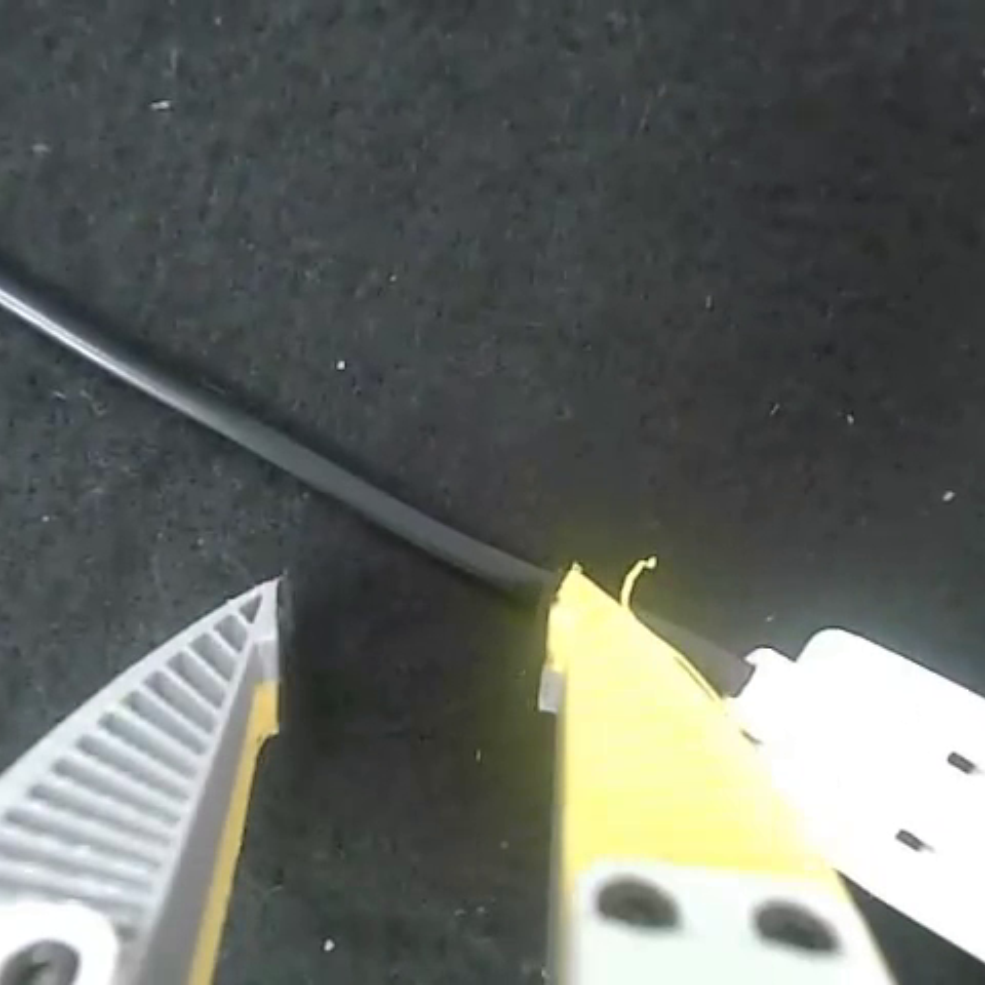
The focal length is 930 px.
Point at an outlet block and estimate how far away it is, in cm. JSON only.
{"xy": [903, 760], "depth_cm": 13.1}
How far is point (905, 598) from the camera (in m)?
0.139
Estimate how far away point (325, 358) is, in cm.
13.4
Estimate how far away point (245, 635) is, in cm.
11.6
